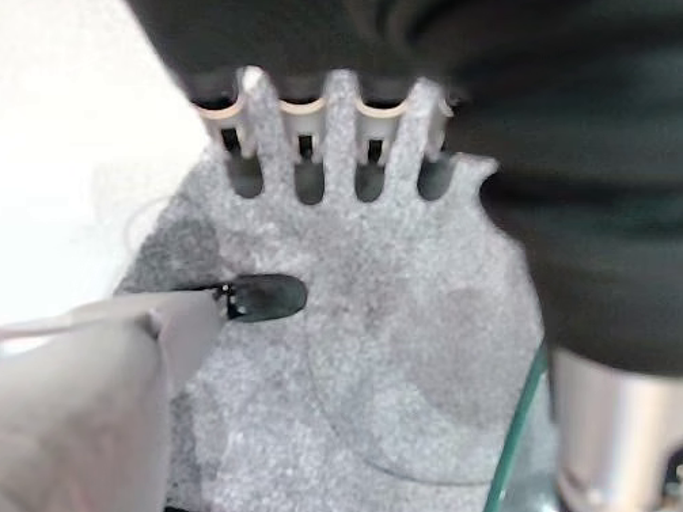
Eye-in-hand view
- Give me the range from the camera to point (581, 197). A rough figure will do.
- approximately 6 cm
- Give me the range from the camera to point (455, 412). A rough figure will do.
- approximately 68 cm
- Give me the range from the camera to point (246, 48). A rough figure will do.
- approximately 8 cm
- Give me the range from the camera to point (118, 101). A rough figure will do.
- approximately 62 cm
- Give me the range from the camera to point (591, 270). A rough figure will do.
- approximately 7 cm
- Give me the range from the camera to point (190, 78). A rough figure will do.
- approximately 9 cm
